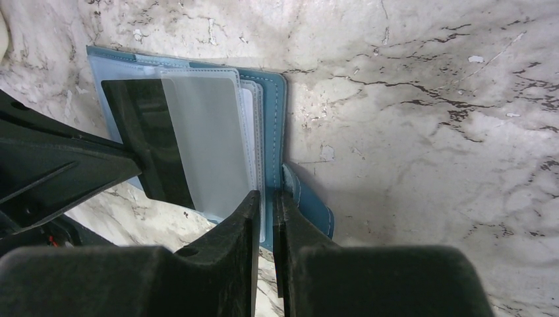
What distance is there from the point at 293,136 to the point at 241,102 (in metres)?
0.030

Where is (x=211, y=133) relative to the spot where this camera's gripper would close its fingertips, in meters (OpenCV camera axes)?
(-0.031, -0.033, 0.006)

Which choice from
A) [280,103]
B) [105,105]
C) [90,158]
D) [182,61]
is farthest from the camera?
[105,105]

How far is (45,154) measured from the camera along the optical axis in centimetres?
16.9

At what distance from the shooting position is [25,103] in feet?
0.977

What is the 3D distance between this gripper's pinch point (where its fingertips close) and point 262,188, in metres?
0.006

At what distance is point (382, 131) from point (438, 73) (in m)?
0.028

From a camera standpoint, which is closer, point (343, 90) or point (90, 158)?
point (343, 90)

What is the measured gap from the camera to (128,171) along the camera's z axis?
0.186m

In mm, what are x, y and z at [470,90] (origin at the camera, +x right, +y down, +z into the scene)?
(61, -23, 92)

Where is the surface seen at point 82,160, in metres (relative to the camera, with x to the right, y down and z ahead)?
(-0.124, 0.000, 0.175)

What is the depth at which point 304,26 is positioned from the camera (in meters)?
0.112

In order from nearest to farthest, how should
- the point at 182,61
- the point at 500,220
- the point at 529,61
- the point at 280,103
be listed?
the point at 529,61 → the point at 500,220 → the point at 280,103 → the point at 182,61

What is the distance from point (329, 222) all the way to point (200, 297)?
0.334 ft

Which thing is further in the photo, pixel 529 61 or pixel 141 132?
pixel 141 132

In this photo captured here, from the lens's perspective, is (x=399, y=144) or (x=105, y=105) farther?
(x=105, y=105)

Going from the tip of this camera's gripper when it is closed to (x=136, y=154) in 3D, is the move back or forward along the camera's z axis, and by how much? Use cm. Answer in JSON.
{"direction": "forward", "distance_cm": 3.9}

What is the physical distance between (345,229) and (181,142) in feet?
0.343

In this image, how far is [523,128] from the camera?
88 mm

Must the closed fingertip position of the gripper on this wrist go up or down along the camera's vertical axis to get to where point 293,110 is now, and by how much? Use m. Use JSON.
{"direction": "up", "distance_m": 0.041}

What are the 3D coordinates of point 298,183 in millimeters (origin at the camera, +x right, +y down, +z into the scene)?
(8, 12, 141)

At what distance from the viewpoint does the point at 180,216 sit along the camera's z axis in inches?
8.59

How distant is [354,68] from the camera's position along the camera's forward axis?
4.26 inches

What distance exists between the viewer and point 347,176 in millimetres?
128

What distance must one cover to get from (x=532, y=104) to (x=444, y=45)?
31 millimetres

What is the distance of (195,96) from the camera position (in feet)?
0.494
